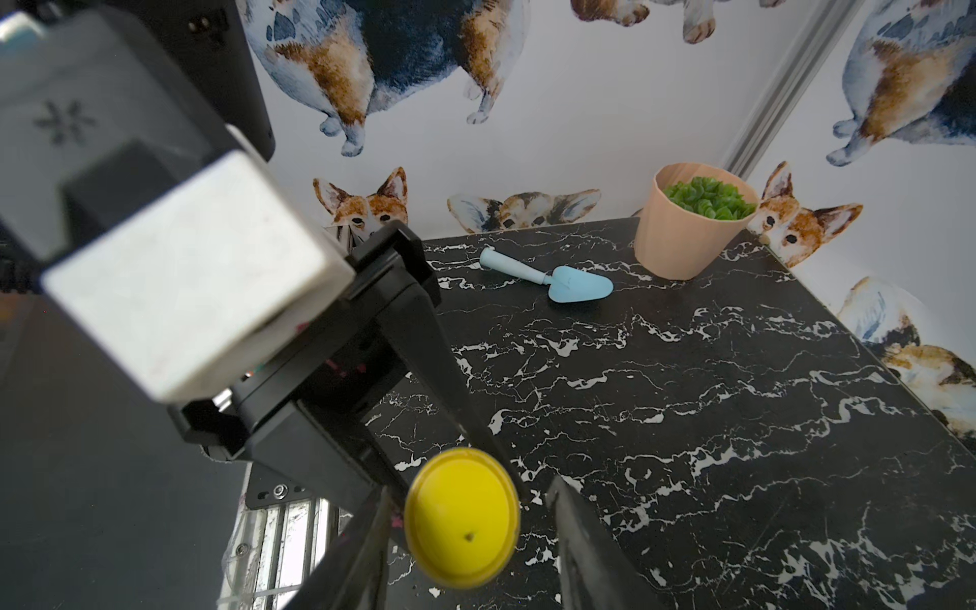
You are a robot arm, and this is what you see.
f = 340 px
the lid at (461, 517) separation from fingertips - 1.1cm
